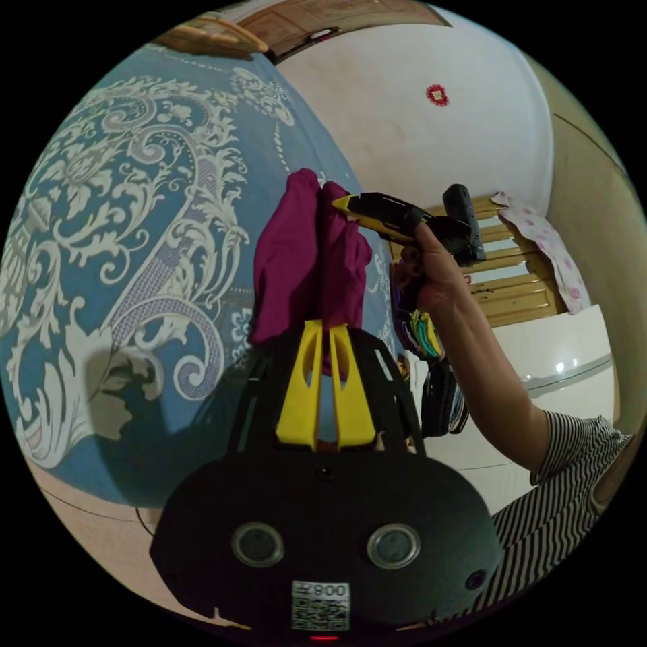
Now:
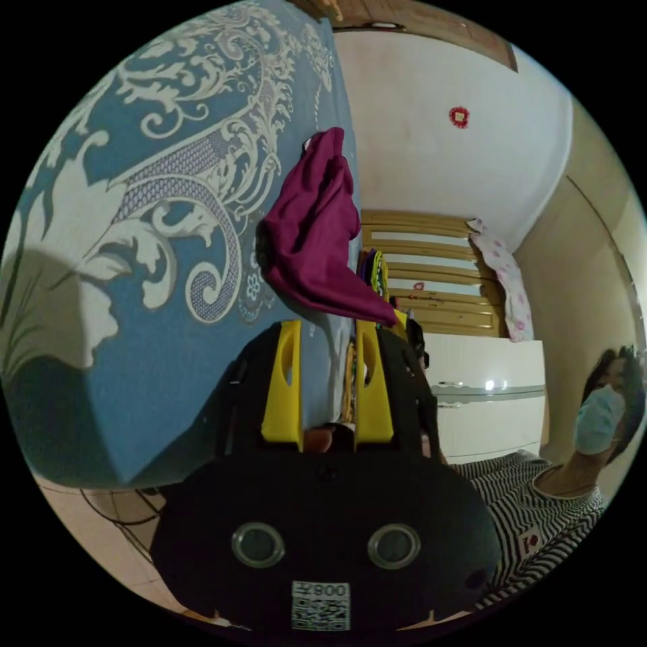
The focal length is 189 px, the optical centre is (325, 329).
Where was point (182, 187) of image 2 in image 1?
[149, 308]
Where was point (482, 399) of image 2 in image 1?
[554, 388]
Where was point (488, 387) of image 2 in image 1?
[560, 372]
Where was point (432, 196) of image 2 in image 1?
[448, 184]
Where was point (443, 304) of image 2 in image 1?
[493, 294]
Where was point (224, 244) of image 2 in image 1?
[200, 335]
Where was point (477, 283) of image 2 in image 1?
[521, 260]
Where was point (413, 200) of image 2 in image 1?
[432, 194]
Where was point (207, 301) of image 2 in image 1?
[194, 384]
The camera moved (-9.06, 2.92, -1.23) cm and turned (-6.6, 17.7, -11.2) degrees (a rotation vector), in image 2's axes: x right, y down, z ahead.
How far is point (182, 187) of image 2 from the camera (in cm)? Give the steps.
Same point in image 1: (149, 308)
Lens distortion: too large to triangulate
Estimated depth ≈ 8.2 cm
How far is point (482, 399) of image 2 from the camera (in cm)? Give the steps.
Same point in image 1: (554, 388)
Lens distortion: too large to triangulate
Estimated depth ≈ 171.5 cm
